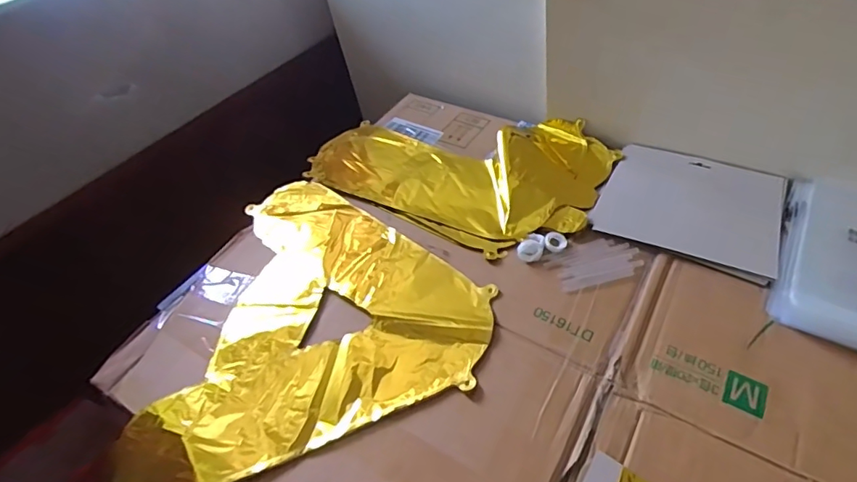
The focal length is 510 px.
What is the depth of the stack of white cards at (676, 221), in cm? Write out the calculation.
Edge pixels: (603, 185), (780, 241)
True span ≈ 22.3 cm
Apparent span = √((780 − 603)² + (241 − 185)²) = 186 px
Distance = focal length × true span ÷ apparent span = 510 × 22.3 ÷ 186 = 61.1 cm
